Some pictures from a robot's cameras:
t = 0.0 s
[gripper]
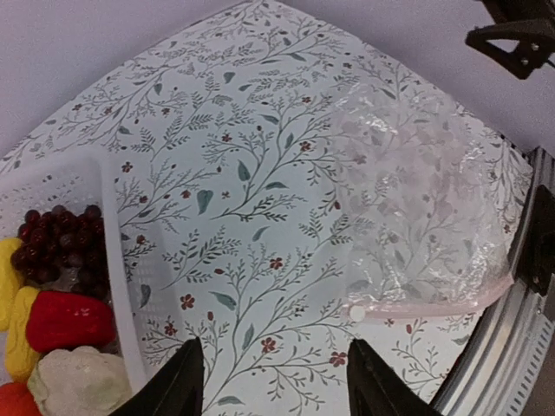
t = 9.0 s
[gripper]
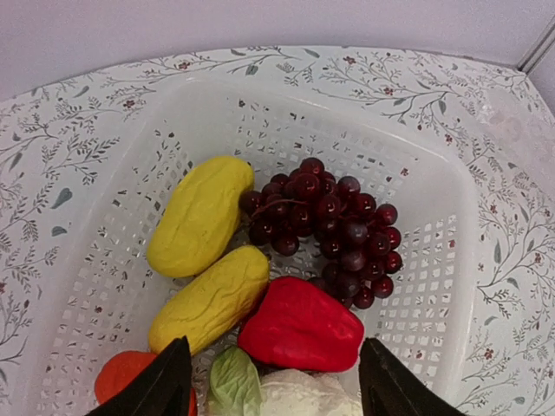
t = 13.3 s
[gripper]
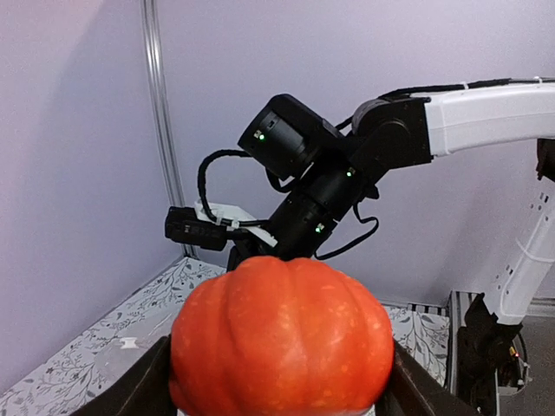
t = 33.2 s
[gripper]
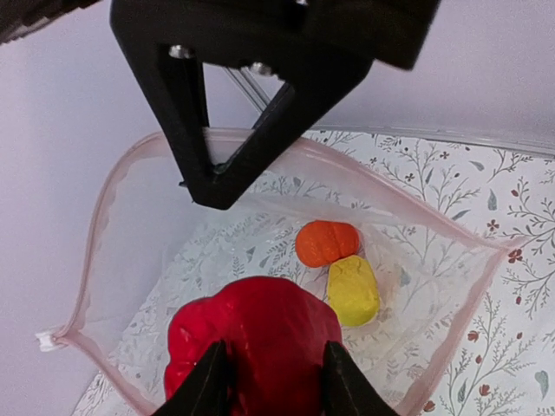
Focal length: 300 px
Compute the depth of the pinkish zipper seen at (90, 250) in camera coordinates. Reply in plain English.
The pinkish zipper seen at (90, 250) is at a depth of 50.7 cm.
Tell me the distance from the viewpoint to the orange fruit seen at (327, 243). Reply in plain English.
In this image, the depth of the orange fruit seen at (327, 243) is roughly 33.1 cm.
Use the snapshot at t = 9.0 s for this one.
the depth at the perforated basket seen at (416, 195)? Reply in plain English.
The camera sees the perforated basket seen at (416, 195) at a depth of 23.1 cm.
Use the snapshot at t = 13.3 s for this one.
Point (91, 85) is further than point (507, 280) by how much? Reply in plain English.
Taking point (507, 280) as the reference, point (91, 85) is farther away by 23.9 cm.
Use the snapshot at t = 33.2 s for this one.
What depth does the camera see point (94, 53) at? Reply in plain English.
The scene depth at point (94, 53) is 43.8 cm.
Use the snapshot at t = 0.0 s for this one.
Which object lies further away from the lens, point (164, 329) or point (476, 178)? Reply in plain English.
Between point (476, 178) and point (164, 329), the one that lies farther from the camera is point (476, 178).
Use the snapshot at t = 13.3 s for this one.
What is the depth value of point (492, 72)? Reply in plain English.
The camera sees point (492, 72) at a depth of 38.7 cm.
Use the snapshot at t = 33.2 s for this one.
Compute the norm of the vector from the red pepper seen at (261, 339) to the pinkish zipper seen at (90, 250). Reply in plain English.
As the crow flies, the red pepper seen at (261, 339) to the pinkish zipper seen at (90, 250) is 56.1 cm.
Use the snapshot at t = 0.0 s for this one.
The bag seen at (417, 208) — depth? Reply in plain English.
The bag seen at (417, 208) lies at roughly 35.3 cm from the camera.
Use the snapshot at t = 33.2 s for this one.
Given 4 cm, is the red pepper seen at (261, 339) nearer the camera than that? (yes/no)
no
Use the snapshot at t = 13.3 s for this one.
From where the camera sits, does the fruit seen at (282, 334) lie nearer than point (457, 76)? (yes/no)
yes
